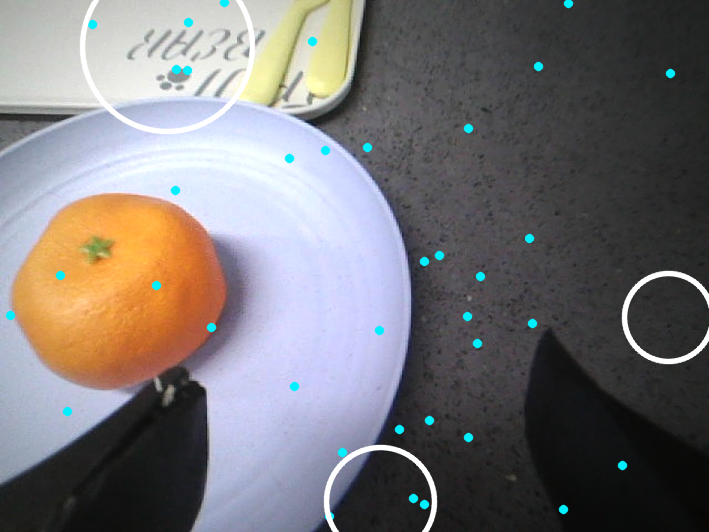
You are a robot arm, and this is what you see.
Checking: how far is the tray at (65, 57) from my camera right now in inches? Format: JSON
{"result_in": 13.4}

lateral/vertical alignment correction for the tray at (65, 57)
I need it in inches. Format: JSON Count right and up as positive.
{"right_in": -7.1, "up_in": 2.6}

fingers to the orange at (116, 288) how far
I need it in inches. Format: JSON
{"result_in": 4.1}

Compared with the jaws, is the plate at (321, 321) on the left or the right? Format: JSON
{"result": "left"}

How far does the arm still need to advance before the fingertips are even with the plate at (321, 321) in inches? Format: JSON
{"result_in": 4.2}

